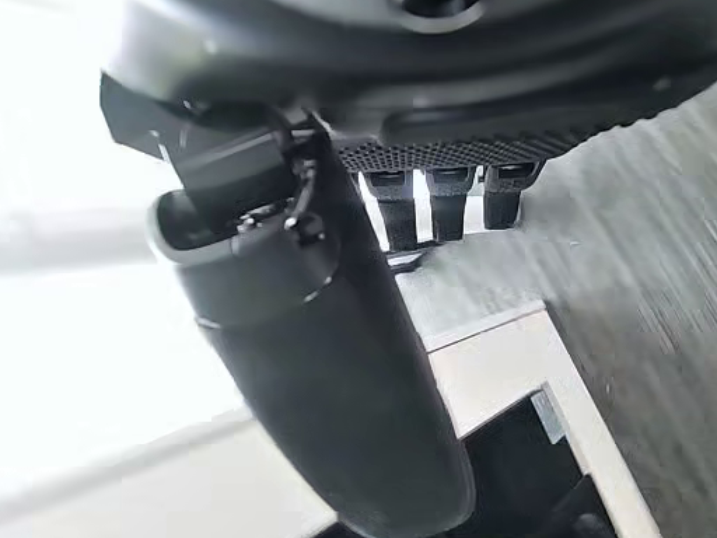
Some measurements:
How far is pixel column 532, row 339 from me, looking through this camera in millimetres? 593 millimetres
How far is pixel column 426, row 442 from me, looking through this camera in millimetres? 70 millimetres
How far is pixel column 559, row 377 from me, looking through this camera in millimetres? 584 millimetres
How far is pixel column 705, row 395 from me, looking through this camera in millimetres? 526 millimetres
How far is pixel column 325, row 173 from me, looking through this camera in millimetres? 61 millimetres
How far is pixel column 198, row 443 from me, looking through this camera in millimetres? 312 millimetres
